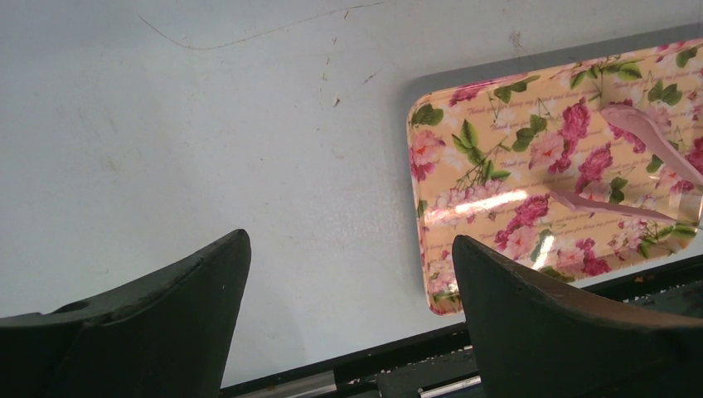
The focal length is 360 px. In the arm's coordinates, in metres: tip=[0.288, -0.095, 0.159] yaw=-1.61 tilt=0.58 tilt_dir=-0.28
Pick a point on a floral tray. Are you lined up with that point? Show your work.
Floral tray: at (511, 137)
Spot straight below the gripper: (321, 163)
Error right in the picture ≈ 0.163 m
Error up in the picture ≈ 0.018 m
Picture right, in the arm's axes = (cos(yaw), sin(yaw)) = (cos(-1.61), sin(-1.61)) = (-0.039, -0.999)
Picture up, in the arm's axes = (-sin(yaw), cos(yaw)) = (0.999, -0.039)
Move = error right × picture right + error up × picture up = 0.163 × (-0.039, -0.999) + 0.018 × (0.999, -0.039) = (0.012, -0.164) m
Target = tip + move = (0.288, -0.095) + (0.012, -0.164) = (0.300, -0.259) m
Length of the move = √(0.012² + (-0.164)²) = 0.164 m
Lined up (within 0.02 m)? 0.164 ≥ 0.02, so no
